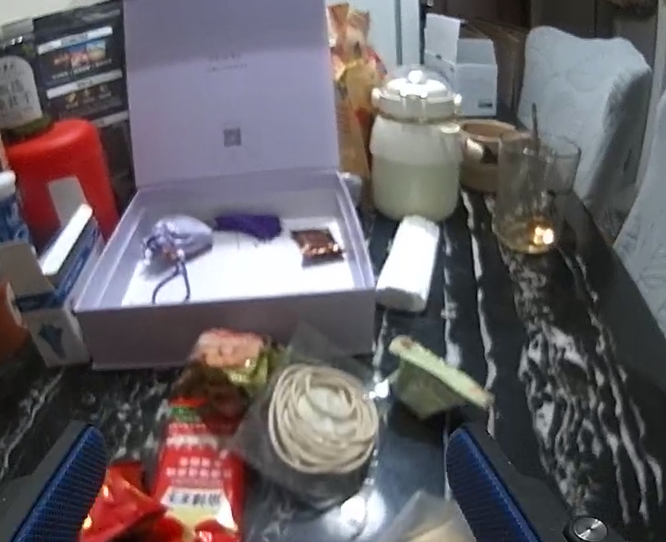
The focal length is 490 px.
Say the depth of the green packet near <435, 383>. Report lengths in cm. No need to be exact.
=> It's roughly 29 cm from the lens.
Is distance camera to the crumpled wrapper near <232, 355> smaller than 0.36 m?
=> Yes.
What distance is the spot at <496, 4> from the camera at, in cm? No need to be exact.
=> That's 337 cm.
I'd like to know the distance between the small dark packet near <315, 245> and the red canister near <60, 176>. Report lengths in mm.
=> Roughly 249 mm.
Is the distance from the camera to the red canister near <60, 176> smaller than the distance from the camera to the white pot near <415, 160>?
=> Yes.
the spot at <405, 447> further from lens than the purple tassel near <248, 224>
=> No.
